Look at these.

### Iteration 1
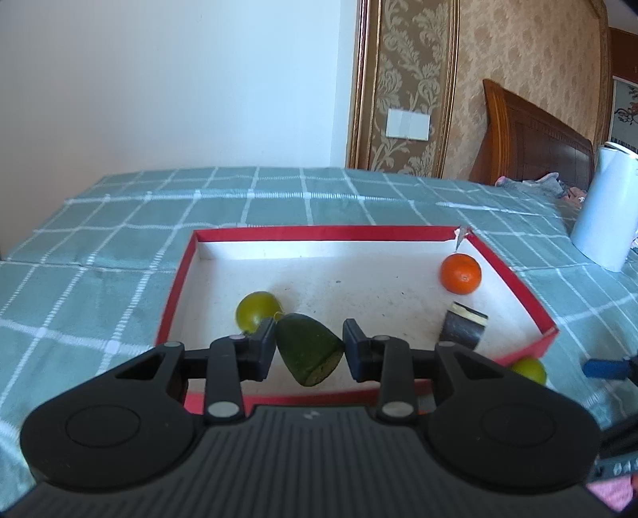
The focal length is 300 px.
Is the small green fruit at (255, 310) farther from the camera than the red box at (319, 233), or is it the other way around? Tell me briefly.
The more distant is the red box.
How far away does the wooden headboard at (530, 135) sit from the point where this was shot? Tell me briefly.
Somewhere near 101.8 cm.
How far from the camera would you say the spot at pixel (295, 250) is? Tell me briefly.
Approximately 30.6 cm.

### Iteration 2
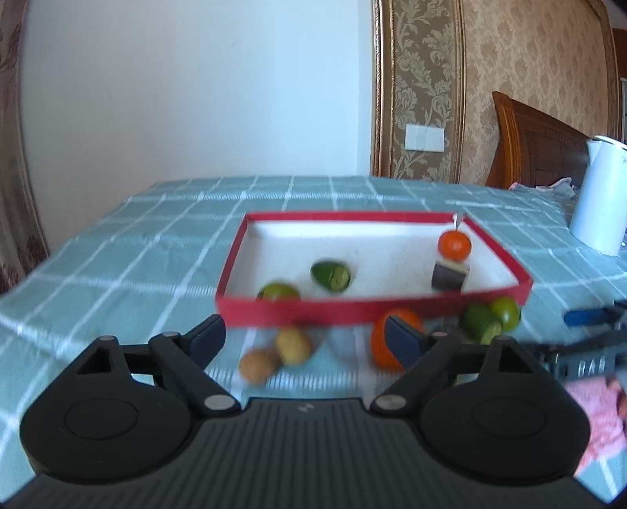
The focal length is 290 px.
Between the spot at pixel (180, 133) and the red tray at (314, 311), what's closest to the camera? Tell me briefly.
That would be the red tray at (314, 311).
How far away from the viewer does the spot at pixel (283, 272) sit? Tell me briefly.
I'd estimate 31.1 cm.
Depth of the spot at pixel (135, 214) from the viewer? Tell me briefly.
It's 49.0 cm away.
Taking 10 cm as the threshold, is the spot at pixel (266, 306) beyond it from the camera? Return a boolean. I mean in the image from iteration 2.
True
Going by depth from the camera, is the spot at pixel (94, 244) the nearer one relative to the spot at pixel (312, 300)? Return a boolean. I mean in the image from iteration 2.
False
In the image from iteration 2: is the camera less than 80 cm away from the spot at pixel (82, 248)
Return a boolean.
True
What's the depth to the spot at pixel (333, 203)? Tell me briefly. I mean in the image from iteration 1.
Maybe 45.7 cm.
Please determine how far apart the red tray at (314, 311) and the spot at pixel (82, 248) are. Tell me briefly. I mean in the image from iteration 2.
Around 38.3 cm, point to point.
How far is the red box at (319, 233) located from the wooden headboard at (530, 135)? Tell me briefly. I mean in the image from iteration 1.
It's about 134.0 cm.
